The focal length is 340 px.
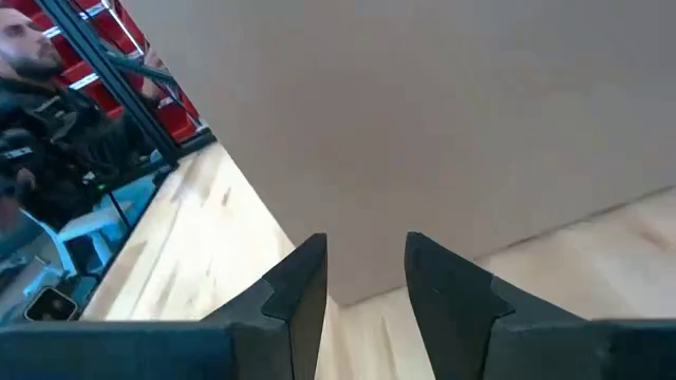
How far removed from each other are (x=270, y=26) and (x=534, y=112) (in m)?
0.135

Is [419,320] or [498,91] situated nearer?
[419,320]

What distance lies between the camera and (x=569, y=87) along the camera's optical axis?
16.5 cm

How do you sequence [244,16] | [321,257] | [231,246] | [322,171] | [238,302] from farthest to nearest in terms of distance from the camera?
[231,246] → [322,171] → [244,16] → [321,257] → [238,302]

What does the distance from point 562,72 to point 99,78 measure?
0.801 meters

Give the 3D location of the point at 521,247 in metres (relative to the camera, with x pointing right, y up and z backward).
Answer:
(0.123, -0.037, -0.227)

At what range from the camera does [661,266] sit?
0.604 ft

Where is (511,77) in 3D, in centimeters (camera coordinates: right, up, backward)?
(8.3, 5.4, -16.1)

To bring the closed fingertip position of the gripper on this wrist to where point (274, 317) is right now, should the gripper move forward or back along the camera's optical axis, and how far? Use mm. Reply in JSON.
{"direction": "back", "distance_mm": 52}

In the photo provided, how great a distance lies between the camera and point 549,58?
0.157m

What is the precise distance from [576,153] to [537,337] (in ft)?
0.588

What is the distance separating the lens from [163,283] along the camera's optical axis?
1.271 feet

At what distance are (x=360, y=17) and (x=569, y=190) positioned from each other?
0.161m

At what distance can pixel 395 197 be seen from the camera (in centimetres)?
19.7

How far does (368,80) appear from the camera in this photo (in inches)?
6.26

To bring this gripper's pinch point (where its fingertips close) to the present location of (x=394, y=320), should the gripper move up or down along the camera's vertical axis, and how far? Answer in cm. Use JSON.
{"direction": "down", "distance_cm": 6.6}

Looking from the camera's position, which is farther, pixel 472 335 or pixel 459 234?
pixel 459 234

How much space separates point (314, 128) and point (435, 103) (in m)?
0.061

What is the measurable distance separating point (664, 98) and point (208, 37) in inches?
8.83

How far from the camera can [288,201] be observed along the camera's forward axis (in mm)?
195

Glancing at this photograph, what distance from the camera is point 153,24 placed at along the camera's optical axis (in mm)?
145

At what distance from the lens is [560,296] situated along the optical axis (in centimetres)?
19.4

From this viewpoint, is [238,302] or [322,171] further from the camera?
[322,171]

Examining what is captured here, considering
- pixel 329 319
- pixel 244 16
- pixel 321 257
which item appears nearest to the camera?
pixel 321 257

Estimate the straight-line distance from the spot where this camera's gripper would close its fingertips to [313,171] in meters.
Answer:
0.082

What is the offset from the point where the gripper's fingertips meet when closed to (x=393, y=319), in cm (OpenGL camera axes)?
(2.7, -6.6, -11.7)

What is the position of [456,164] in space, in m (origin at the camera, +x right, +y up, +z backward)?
(0.066, 0.015, -0.187)
